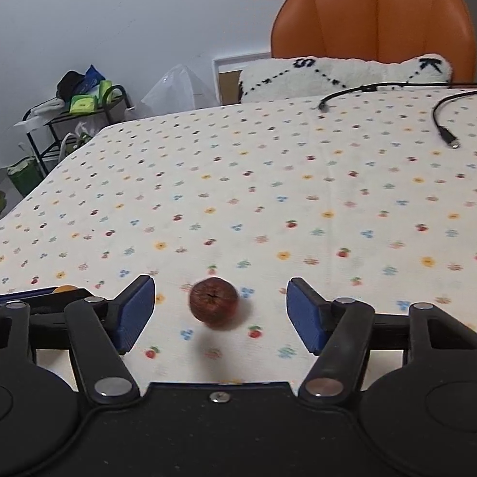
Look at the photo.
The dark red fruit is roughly 2.7cm across.
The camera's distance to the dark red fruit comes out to 17.8cm.
